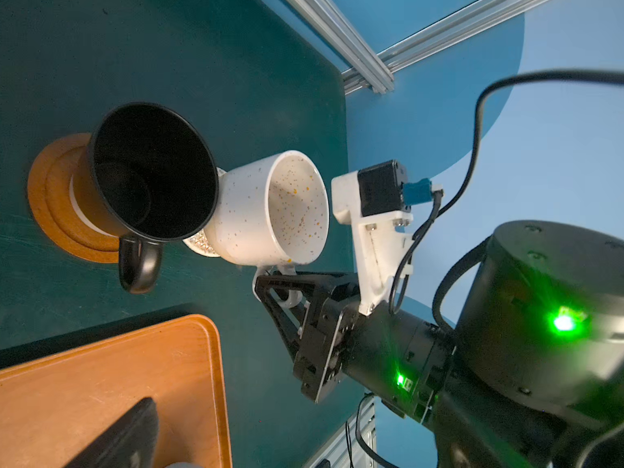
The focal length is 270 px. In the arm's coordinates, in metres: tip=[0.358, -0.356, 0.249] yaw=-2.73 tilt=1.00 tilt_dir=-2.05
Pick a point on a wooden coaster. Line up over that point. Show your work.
Wooden coaster: at (95, 247)
Spot straight below the gripper: (85, 328)
Error right in the image ≈ 0.002 m
Error up in the image ≈ 0.067 m
Image right, in the arm's axes = (cos(yaw), sin(yaw)) = (cos(-2.73), sin(-2.73)) = (-0.916, -0.400)
Image up, in the arm's axes = (-sin(yaw), cos(yaw)) = (0.400, -0.916)
Move = error right × image right + error up × image up = 0.002 × (-0.916, -0.400) + 0.067 × (0.400, -0.916) = (0.025, -0.062) m
Target = tip + move = (0.358, -0.356) + (0.025, -0.062) = (0.383, -0.418) m
Distance to move = √(0.025² + (-0.062)²) = 0.067 m
Lined up before moving (within 0.02 m)? 0.067 ≥ 0.02, so no
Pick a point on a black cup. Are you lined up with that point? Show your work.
Black cup: at (144, 176)
Spot straight below the gripper: (85, 328)
Error right in the image ≈ 0.036 m
Error up in the image ≈ 0.134 m
Image right, in the arm's axes = (cos(yaw), sin(yaw)) = (cos(-2.73), sin(-2.73)) = (-0.916, -0.400)
Image up, in the arm's axes = (-sin(yaw), cos(yaw)) = (0.400, -0.916)
Move = error right × image right + error up × image up = 0.036 × (-0.916, -0.400) + 0.134 × (0.400, -0.916) = (0.021, -0.137) m
Target = tip + move = (0.358, -0.356) + (0.021, -0.137) = (0.379, -0.493) m
Distance to move = √(0.021² + (-0.137)²) = 0.139 m
Lined up (within 0.02 m)? 0.139 ≥ 0.02, so no
